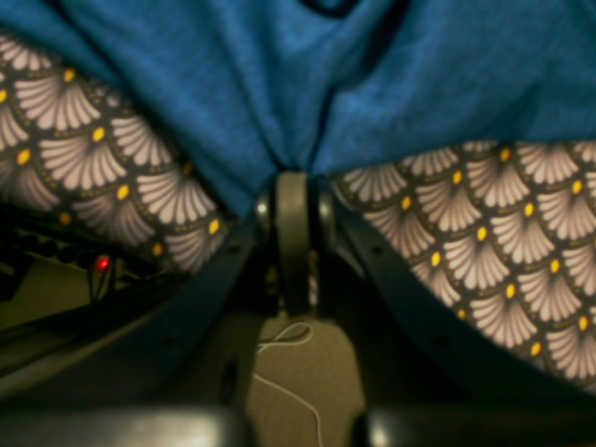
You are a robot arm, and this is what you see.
Is point (364,56) more than 86 millimetres from where the picture was taken?
yes
Is point (380,105) more than 260 millimetres from where the picture was taken?
no
Is point (433,336) more than 100 millimetres from where the picture was taken?
no
